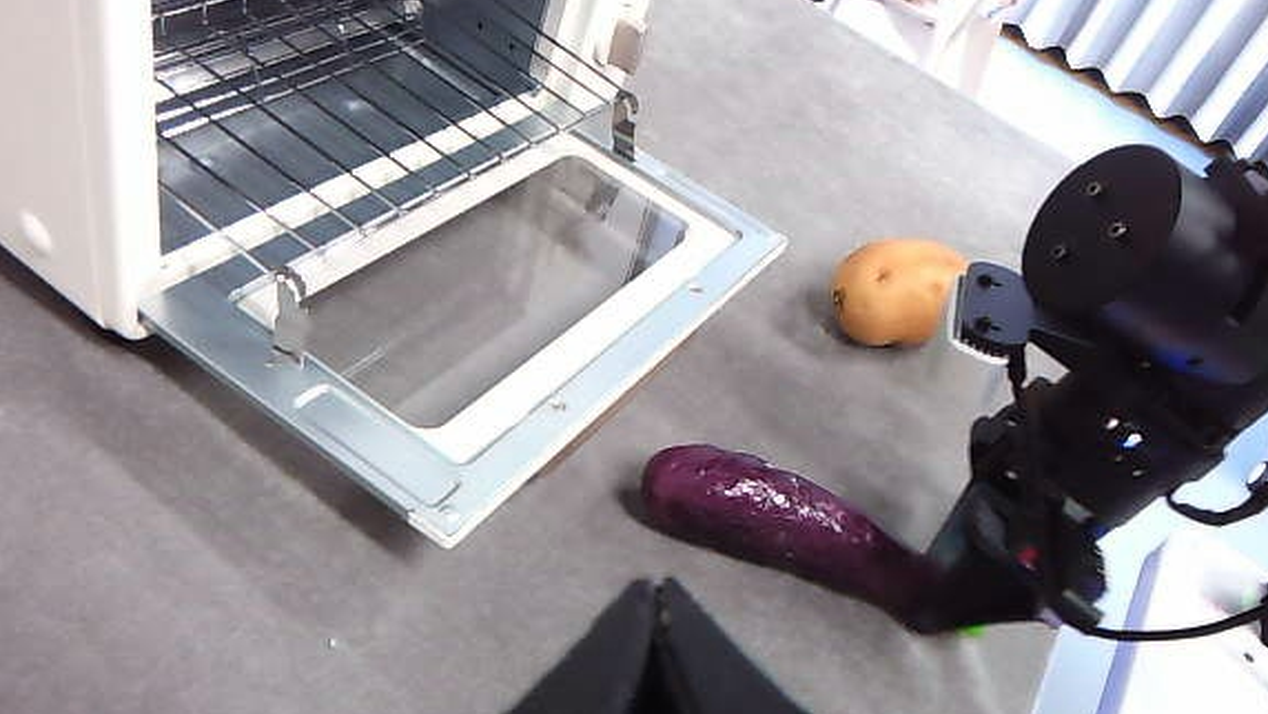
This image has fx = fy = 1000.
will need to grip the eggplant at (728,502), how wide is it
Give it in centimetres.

4.1 centimetres

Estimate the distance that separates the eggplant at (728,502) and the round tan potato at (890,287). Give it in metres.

0.197 metres

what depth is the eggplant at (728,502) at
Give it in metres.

0.440 metres

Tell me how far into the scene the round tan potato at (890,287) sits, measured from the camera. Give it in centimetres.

56.8 centimetres

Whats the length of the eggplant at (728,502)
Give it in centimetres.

13.8 centimetres

